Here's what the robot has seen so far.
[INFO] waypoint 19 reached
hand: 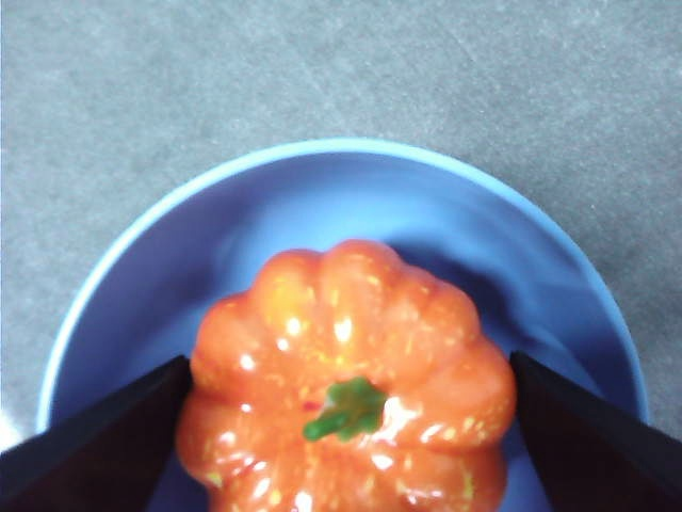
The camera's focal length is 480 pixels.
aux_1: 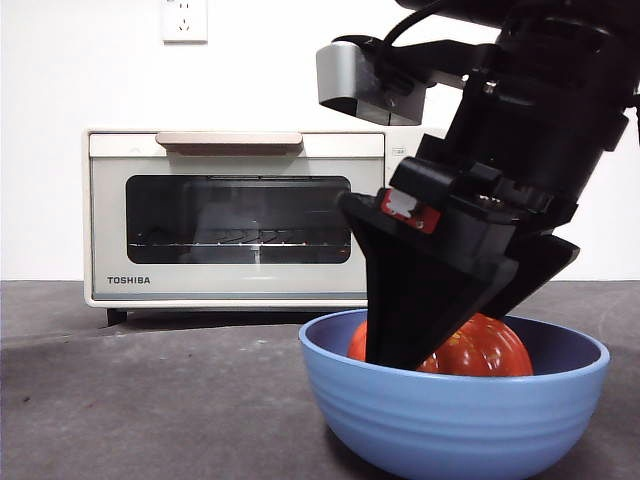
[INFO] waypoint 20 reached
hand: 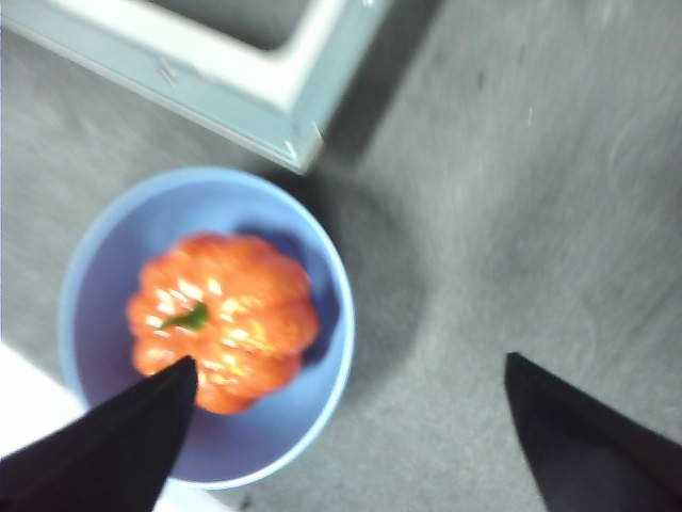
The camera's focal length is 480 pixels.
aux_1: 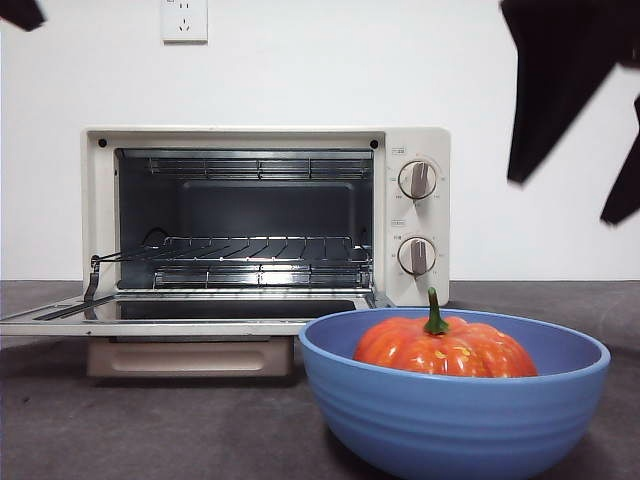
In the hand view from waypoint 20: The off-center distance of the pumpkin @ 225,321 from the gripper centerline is 2.1 in to the left.
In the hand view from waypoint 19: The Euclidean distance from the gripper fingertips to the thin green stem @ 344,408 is 1.2 in.
